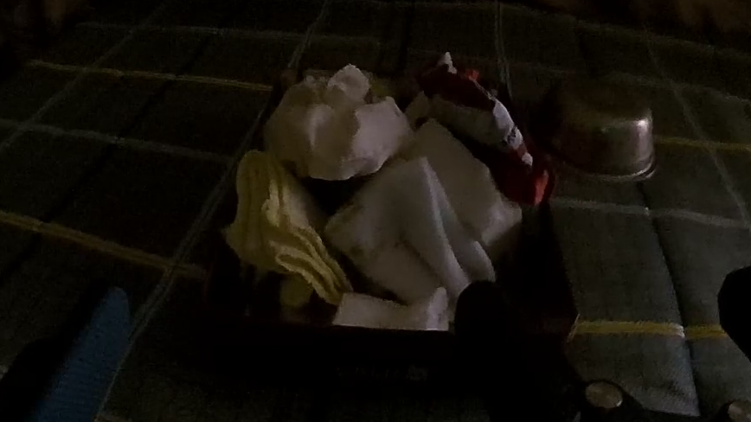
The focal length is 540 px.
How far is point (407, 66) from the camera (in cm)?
52.5
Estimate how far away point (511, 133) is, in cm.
26.8
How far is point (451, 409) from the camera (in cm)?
23.4
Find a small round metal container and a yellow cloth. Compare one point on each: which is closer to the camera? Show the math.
Small round metal container: pixel (594, 125), depth: about 38.0 cm
Yellow cloth: pixel (272, 235), depth: about 26.1 cm
Depths: 26.1 < 38.0
Answer: yellow cloth
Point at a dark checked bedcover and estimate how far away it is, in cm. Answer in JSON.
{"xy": [94, 169], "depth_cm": 40.3}
